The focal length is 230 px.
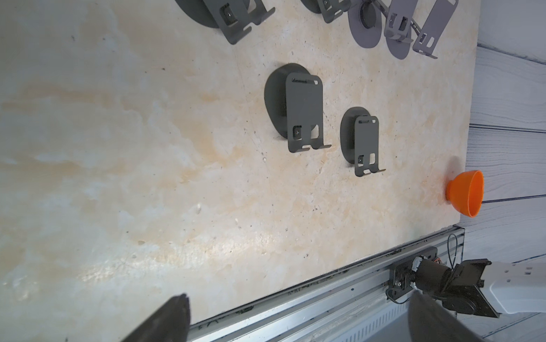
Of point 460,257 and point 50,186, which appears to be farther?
point 460,257

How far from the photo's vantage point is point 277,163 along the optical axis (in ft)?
0.933

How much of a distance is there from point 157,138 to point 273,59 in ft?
0.483

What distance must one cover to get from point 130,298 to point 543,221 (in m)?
0.854

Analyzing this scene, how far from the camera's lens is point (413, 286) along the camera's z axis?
472 millimetres

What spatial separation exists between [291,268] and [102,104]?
259 mm

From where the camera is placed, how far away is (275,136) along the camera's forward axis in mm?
279

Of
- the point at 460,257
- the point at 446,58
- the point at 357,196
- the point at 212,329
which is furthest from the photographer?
the point at 460,257

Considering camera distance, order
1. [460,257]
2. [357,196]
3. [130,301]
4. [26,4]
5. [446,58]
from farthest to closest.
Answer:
1. [460,257]
2. [446,58]
3. [357,196]
4. [130,301]
5. [26,4]

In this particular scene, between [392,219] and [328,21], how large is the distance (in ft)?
1.128

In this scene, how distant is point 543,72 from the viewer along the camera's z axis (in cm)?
51.6

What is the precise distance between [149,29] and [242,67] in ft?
0.277

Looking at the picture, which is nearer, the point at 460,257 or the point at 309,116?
the point at 309,116

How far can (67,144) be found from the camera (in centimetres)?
18.5

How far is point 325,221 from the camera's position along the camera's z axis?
337 mm

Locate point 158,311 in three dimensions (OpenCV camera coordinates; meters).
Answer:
(-0.039, 0.046, 0.086)

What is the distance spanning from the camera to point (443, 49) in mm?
490

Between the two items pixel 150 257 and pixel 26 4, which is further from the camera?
pixel 150 257

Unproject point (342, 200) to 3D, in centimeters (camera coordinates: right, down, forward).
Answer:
(10.8, 4.3, 35.3)

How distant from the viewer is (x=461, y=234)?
0.636 metres

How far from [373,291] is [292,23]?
1.399 ft

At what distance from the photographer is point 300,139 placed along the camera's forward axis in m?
0.277

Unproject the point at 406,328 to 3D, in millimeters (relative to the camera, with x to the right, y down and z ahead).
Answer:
(297, 327, 496)
